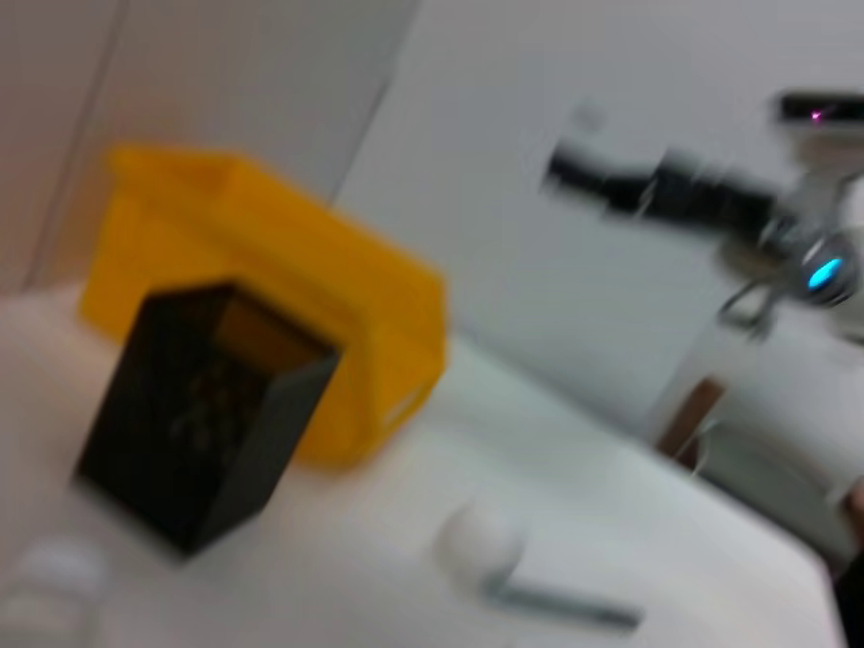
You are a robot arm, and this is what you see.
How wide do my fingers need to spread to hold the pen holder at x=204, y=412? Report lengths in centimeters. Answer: 9.7
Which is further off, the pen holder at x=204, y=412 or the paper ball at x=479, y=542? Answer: paper ball
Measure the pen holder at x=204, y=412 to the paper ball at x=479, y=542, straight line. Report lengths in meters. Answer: 0.183
